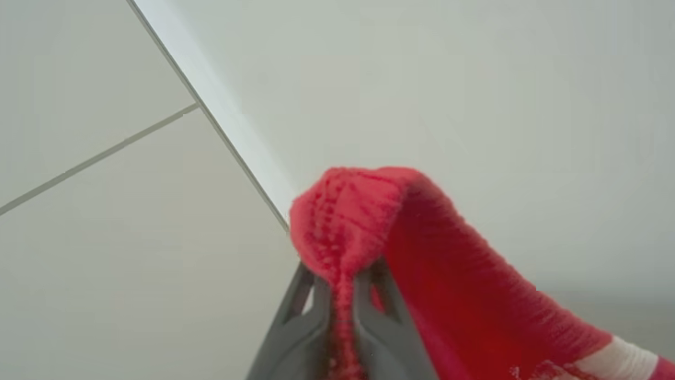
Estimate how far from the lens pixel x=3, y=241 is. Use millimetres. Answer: I'd say 536 mm.
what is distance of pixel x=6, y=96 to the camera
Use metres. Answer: About 0.550 m from the camera.
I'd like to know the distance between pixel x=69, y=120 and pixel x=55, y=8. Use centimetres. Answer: Approximately 13.9 cm.
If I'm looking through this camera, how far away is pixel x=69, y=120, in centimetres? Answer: Somewhere near 58.2 cm.
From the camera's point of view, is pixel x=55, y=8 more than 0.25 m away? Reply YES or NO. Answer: YES
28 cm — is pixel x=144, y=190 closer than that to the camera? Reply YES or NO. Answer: NO
